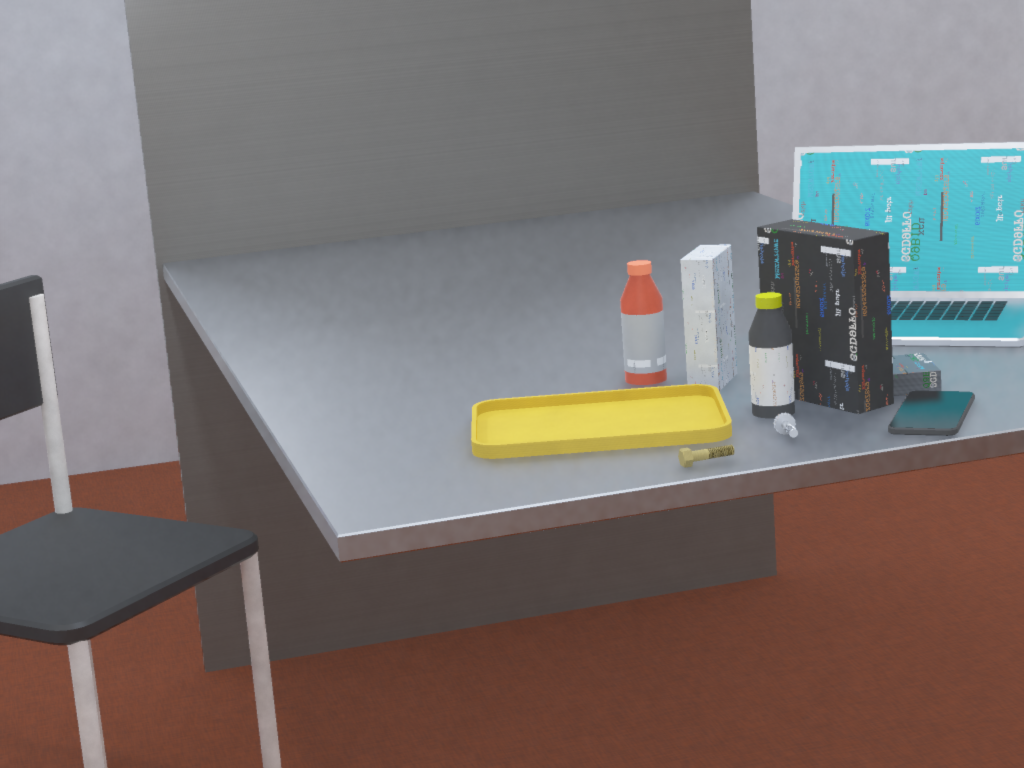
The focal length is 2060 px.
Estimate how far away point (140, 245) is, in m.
5.15
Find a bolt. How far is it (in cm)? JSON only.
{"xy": [785, 424], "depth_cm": 230.9}
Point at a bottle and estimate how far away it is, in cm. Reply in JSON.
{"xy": [643, 327], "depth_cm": 256.9}
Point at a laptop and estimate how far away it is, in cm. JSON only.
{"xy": [932, 231], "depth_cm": 289.4}
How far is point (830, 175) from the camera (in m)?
2.95
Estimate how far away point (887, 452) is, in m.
2.24
